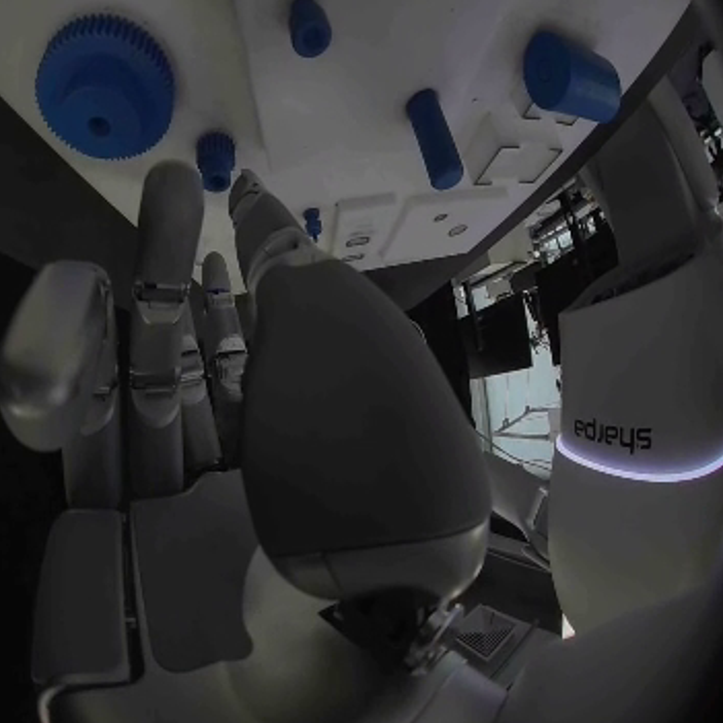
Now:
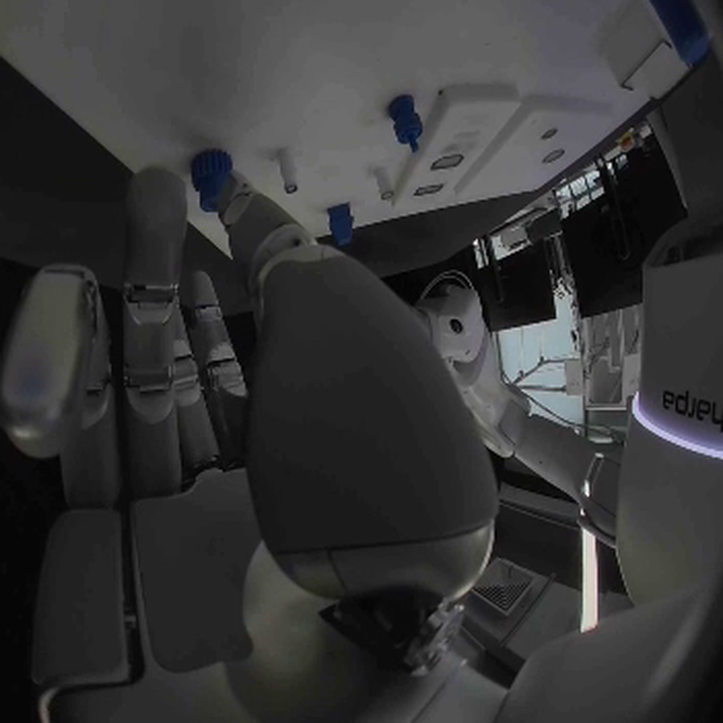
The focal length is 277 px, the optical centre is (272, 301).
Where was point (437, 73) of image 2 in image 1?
[329, 194]
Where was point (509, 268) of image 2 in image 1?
[488, 319]
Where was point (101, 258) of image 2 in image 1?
[121, 287]
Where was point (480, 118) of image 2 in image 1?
[371, 214]
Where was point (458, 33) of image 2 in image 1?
[332, 175]
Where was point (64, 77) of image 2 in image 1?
[121, 199]
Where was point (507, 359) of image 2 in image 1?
[494, 407]
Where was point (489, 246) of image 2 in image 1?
[468, 297]
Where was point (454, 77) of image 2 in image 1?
[341, 194]
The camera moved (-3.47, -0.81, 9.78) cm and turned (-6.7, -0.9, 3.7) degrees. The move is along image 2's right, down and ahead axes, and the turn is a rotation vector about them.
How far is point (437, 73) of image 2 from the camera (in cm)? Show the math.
In image 1: (329, 194)
Lens distortion: too large to triangulate
Depth ≈ 9.8 cm
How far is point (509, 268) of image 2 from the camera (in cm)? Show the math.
In image 1: (488, 319)
Lens distortion: too large to triangulate
Depth ≈ 114.3 cm
